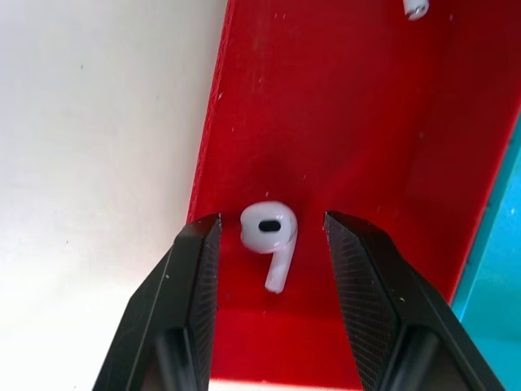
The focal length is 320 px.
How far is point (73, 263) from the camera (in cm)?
11.3
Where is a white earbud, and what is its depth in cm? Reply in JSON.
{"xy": [269, 223], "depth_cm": 10.5}
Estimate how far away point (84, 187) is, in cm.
10.7
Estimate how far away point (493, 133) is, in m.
0.084
